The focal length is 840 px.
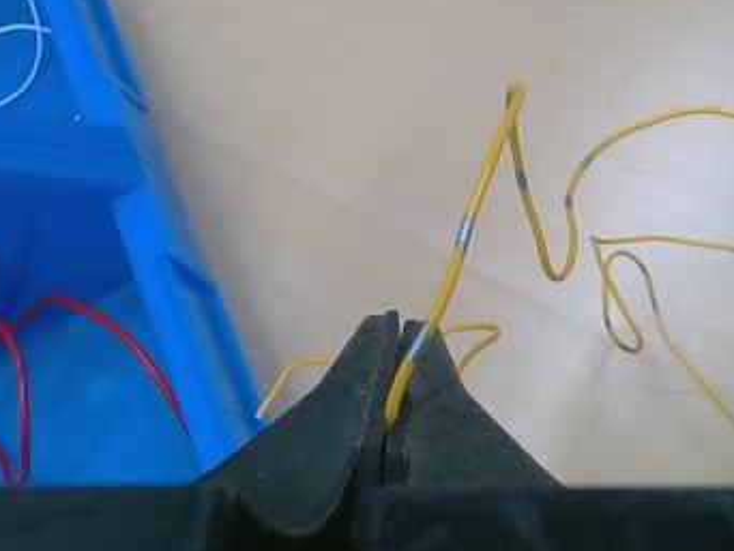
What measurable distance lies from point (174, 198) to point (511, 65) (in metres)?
0.141

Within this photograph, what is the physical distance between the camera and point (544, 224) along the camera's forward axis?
306mm

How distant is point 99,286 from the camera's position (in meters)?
0.333

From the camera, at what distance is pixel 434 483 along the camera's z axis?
0.257 feet

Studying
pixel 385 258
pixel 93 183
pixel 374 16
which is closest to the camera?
pixel 93 183

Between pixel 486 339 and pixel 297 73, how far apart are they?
0.142 m

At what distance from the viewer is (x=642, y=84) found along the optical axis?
1.027 feet

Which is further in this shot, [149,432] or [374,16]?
[374,16]

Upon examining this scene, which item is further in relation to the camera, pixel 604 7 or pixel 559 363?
pixel 604 7

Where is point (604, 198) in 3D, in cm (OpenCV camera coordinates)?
(8.8, -2.9, 30.3)

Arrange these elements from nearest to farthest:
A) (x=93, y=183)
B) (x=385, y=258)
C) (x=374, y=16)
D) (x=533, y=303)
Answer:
(x=93, y=183) < (x=533, y=303) < (x=385, y=258) < (x=374, y=16)

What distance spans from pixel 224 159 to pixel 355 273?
0.256 ft

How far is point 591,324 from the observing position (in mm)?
290

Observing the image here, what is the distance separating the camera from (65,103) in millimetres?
376

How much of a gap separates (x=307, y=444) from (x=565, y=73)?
0.873ft

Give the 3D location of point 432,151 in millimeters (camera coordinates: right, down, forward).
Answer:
(26, -49, 328)

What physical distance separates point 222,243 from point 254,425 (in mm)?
92

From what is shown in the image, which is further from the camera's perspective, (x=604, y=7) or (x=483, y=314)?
(x=604, y=7)

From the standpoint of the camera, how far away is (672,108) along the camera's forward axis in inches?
12.09

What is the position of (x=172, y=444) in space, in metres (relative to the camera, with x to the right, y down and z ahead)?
(-0.070, 0.062, 0.315)

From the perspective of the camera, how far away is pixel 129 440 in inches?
12.59

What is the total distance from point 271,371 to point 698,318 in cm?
15.4

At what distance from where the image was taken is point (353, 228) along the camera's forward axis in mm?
326
